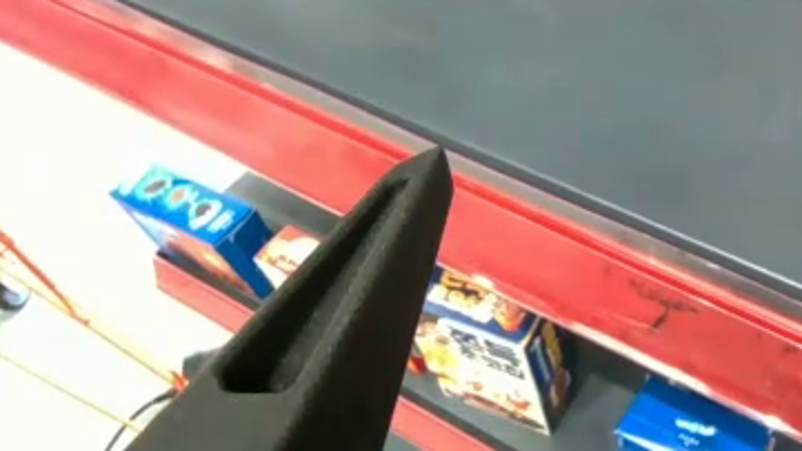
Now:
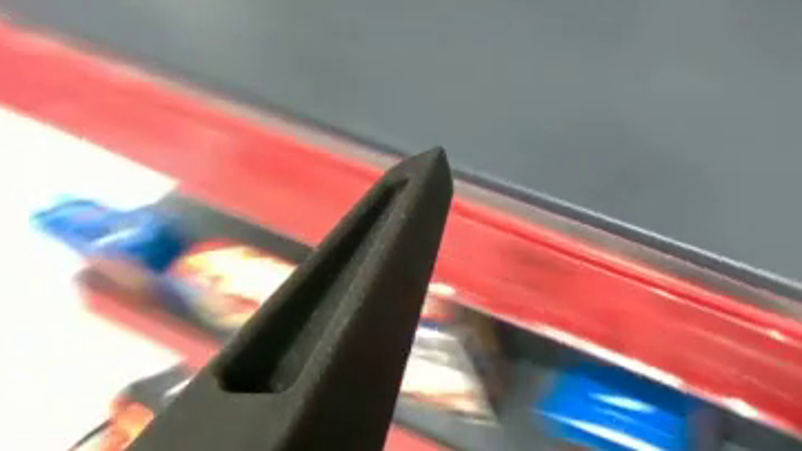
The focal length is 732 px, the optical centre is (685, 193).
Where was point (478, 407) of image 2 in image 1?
[540, 415]
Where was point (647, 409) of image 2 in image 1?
[710, 433]
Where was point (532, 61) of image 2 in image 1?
[644, 82]
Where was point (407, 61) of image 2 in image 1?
[521, 75]
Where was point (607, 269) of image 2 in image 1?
[717, 302]
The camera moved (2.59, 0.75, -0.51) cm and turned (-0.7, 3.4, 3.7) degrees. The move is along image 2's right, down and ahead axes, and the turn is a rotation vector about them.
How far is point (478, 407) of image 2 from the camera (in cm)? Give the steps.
Same point in image 1: (540, 415)
Lens distortion: small
Without the rotation = (540, 415) rotated by (0.7, -3.4, -3.7) degrees = (510, 418)
Shift in x = 510 − 478 = 32 px
Pixels from centre = 510 − 685 = -175 px
Depth = (focal length × move right − pixels from centre × move ahead) / shift = (732 × 2.59 − (-175) × (-0.51)) / 32 = (1895.88 − 89.25) / 32 = 1806.63 / 32 = 56.5 cm
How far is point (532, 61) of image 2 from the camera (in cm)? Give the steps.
Same point in image 1: (644, 82)
Lens distortion: small
Without the rotation = (644, 82) rotated by (0.7, -3.4, -3.7) degrees = (593, 77)
Shift in x = 593 − 532 = 61 px
Pixels from centre = 593 − 685 = -92 px
Depth = (focal length × move right − pixels from centre × move ahead) / shift = (732 × 2.59 − (-92) × (-0.51)) / 61 = (1895.88 − 46.92) / 61 = 1848.96 / 61 = 30.3 cm
